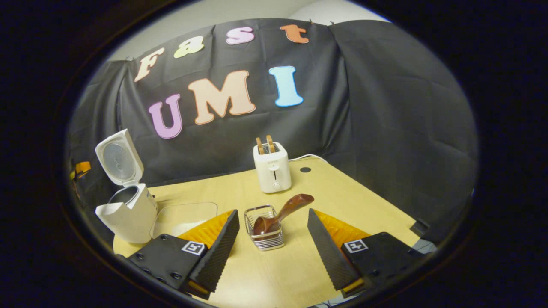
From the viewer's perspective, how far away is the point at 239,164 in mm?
823

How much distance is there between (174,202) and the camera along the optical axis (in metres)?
0.484

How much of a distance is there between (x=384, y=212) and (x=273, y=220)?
13.55 inches

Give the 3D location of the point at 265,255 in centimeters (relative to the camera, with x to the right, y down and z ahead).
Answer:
(-2.3, 26.7, 24.9)

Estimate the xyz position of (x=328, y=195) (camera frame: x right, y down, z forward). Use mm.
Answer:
(189, 155, 448)

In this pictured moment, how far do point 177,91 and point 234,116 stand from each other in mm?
433

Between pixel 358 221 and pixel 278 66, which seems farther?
pixel 278 66

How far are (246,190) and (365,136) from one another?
2.749 feet

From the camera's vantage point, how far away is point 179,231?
31.3cm

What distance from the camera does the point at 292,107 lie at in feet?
2.564

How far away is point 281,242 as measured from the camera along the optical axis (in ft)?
0.860

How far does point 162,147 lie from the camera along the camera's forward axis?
662 mm

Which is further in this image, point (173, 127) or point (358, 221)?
point (173, 127)

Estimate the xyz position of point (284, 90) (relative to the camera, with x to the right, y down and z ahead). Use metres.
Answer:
(0.058, -0.458, 0.746)

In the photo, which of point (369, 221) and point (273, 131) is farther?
point (273, 131)

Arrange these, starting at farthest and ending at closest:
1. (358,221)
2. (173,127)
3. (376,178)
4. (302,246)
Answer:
(376,178) → (173,127) → (358,221) → (302,246)

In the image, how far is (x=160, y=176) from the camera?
695 millimetres

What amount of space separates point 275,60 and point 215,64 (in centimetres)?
38.4

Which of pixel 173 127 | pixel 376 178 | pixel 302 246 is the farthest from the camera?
pixel 376 178

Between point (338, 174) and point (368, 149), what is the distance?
0.438 m

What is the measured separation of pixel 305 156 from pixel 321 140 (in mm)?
168

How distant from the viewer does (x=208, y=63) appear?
1.918 feet

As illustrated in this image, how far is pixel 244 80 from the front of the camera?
0.683 meters
